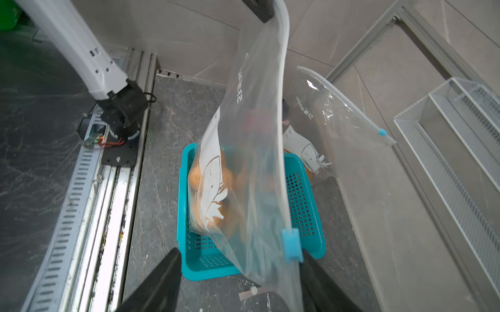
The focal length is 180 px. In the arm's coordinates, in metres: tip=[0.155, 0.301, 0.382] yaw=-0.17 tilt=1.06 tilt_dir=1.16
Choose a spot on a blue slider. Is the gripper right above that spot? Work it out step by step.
Blue slider: at (291, 244)
Where the gripper would land: (174, 264)
Error right in the picture ≈ 0.016 m
Error up in the picture ≈ 0.004 m
Picture right, in the arm's axes = (cos(yaw), sin(yaw)) = (cos(-0.17), sin(-0.17)) = (0.986, -0.169)
Picture up, in the arm's axes = (-sin(yaw), cos(yaw)) = (0.169, 0.986)
Move = error right · picture right + error up · picture up = 0.016 · (0.986, -0.169) + 0.004 · (0.169, 0.986) = (0.016, 0.001) m
New position = tip + move = (0.155, 0.301) + (0.016, 0.001) = (0.171, 0.302) m
Length of the move = √(0.016² + 0.001²) = 0.016 m
Lined up (within 0.02 m)? 0.016 < 0.02, so yes
